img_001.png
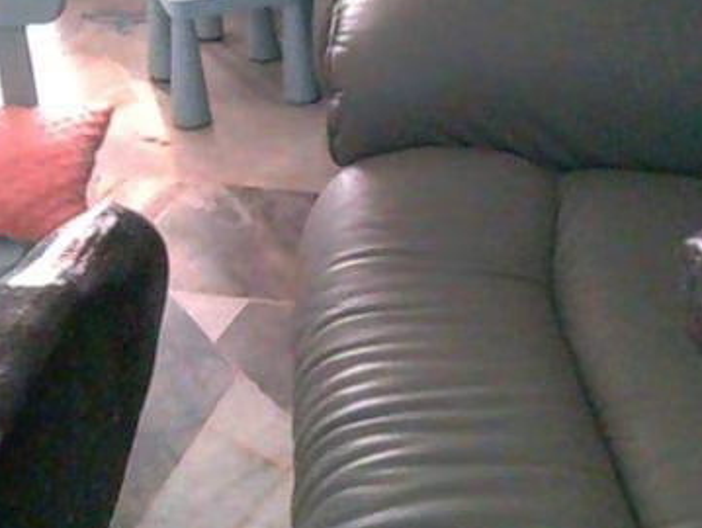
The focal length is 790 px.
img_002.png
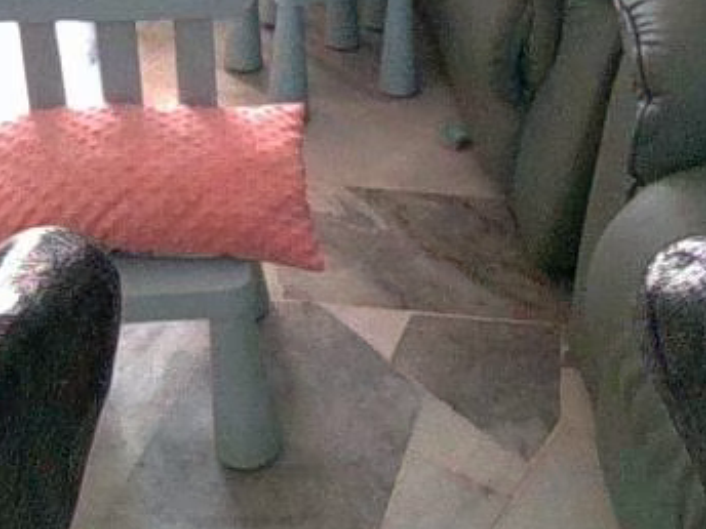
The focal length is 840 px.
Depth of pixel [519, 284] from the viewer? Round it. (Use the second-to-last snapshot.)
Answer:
70 cm
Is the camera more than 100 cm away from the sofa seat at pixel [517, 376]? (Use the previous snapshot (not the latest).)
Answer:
No
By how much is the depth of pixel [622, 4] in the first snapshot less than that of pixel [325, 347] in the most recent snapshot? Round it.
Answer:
40 cm
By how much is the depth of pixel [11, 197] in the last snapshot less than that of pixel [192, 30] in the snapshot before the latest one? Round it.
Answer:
78 cm
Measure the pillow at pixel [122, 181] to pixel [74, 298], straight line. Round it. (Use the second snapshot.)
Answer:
82 cm
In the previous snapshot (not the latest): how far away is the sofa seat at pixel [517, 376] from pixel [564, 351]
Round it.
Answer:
6 cm
